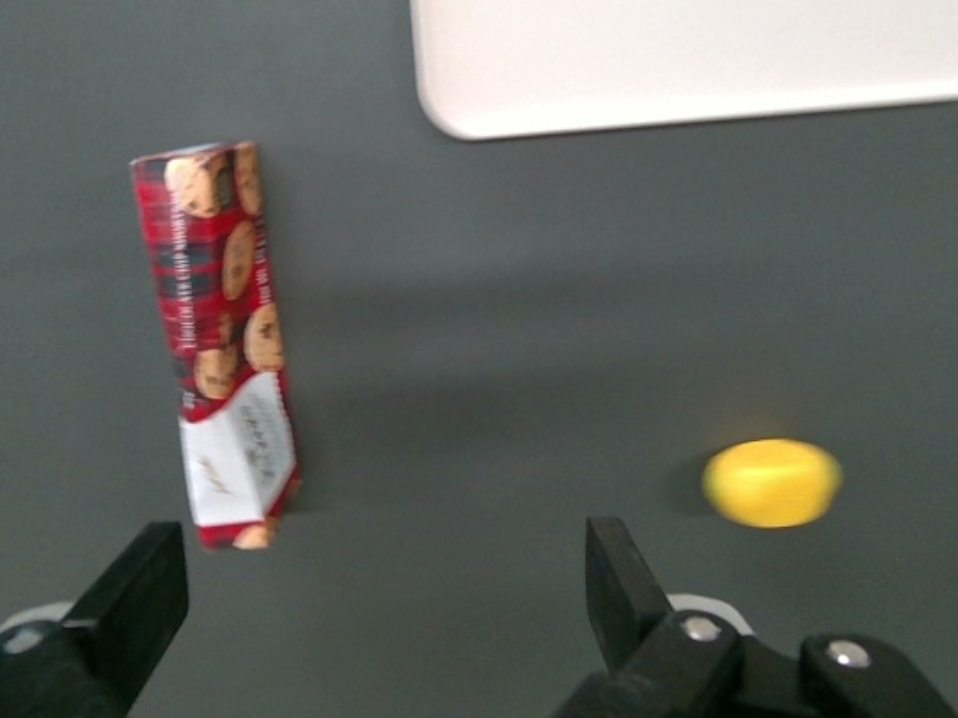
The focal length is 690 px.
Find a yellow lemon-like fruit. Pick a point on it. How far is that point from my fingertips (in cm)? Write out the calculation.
Where the fingertips would meet: pixel (379, 522), depth ≈ 16.3 cm
Yellow lemon-like fruit: pixel (763, 483), depth ≈ 46.1 cm
Forward = object depth − fingertip depth = 46.1 − 16.3 = 29.8 cm
Right of the fingertips ≈ 23.7 cm
Down from the fingertips ≈ 7.0 cm
Total distance = √(forward² + right² + down²) = √(29.8² + 23.7² + 7.0²) = 38.7 cm
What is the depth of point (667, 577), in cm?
52.2
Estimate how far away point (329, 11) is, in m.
0.41
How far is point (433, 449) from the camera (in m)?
0.49
